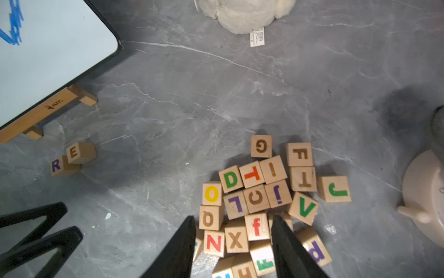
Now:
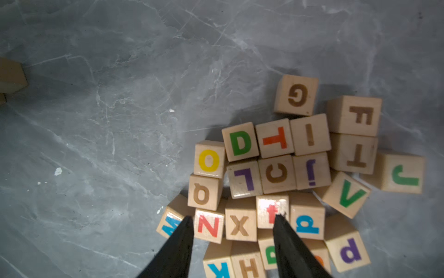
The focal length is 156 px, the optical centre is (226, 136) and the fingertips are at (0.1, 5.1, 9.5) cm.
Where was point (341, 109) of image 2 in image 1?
[288, 151]
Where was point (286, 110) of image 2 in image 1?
[256, 155]
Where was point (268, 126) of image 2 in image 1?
[246, 167]
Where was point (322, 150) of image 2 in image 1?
[282, 178]
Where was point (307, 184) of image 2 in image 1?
[276, 203]
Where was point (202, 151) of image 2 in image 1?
[207, 188]
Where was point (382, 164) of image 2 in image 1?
[322, 183]
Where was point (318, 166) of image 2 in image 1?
[281, 189]
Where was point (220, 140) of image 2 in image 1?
[218, 180]
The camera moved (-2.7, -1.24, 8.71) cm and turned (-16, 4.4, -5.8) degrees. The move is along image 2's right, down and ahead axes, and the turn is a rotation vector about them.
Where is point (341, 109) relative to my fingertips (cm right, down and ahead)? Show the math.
In image 1: (288, 151)
Lens distortion: small
Corrected for the turn = (288, 151) rotated by (16, -4.4, 5.8) degrees = (275, 113)
Shift in x = 275 - 341 = -66 px
Pixels from centre = 275 - 226 = 49 px
Depth = (focal length * move right - pixels from centre * move ahead) / shift = (156 * (-2.7) - 49 * 8.71) / (-66) = (-421.2 - 426.79) / (-66) = -847.99 / (-66) = 12.8 cm
Right of the camera = (x - centre x) * depth / focal length = (341 - 226) * 12.8 / 156 = 9.4 cm
Down from the camera = (y - centre y) * depth / focal length = (109 - 136) * 12.8 / 156 = -2.2 cm
Offset = (right, down, depth) - fingertips = (9.4, -2.2, 12.8) - (0.1, 5.1, 9.5) = (9.3, -7.3, 3.3) cm
Between the fingers? no
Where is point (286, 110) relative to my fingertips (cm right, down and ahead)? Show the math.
In image 1: (256, 155)
Lens distortion: small
Corrected for the turn = (256, 155) rotated by (16, -4.4, 5.8) degrees = (244, 114)
Shift in x = 244 - 286 = -42 px
Pixels from centre = 244 - 226 = 18 px
Depth = (focal length * move right - pixels from centre * move ahead) / shift = (156 * (-2.7) - 18 * 8.71) / (-42) = (-421.2 - 156.78) / (-42) = -577.98 / (-42) = 13.8 cm
Right of the camera ≈ 5.3 cm
Down from the camera ≈ -2.1 cm
Offset = (right, down, depth) - fingertips = (5.3, -2.1, 13.8) - (0.1, 5.1, 9.5) = (5.2, -7.2, 4.3) cm
Between the fingers? no
